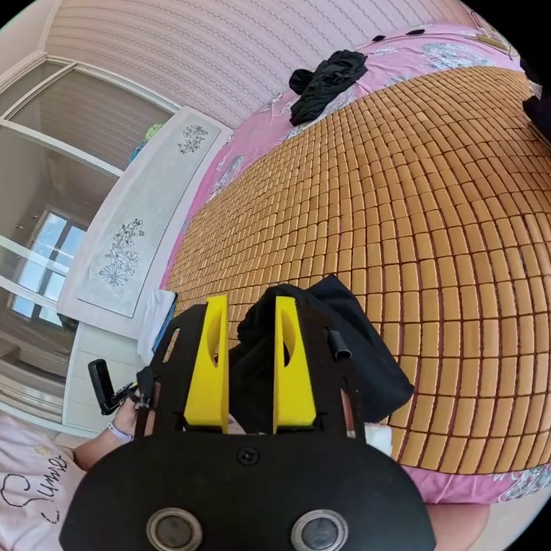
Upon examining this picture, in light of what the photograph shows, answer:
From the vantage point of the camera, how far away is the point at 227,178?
932 millimetres

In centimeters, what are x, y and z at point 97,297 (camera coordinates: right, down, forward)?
(-86.4, 8.6, 73.7)

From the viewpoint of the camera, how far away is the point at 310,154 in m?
0.491

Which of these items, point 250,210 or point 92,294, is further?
point 92,294

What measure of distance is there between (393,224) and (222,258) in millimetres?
447

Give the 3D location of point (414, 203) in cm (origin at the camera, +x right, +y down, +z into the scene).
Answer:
(20.2, -10.6, 24.9)

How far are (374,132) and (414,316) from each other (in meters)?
0.382

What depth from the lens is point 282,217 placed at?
449mm

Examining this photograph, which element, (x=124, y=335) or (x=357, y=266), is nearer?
(x=357, y=266)

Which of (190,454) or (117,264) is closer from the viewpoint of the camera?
(190,454)

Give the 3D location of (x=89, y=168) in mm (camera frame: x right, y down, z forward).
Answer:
(-1136, -728, 839)

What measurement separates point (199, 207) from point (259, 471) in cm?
118.4

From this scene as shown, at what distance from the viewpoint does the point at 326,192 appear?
388 mm

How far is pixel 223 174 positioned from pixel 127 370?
1.199 meters

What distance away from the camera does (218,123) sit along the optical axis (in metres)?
1.390

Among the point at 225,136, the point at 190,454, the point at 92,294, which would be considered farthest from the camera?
the point at 225,136

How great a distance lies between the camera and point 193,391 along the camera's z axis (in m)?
0.059

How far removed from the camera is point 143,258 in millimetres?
923

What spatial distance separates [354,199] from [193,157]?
130.6 cm

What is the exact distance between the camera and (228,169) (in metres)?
1.012

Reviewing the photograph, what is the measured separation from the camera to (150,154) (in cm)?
101.9

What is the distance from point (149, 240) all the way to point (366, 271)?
1075 millimetres

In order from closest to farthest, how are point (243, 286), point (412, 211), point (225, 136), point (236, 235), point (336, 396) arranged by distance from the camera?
1. point (336, 396)
2. point (412, 211)
3. point (243, 286)
4. point (236, 235)
5. point (225, 136)
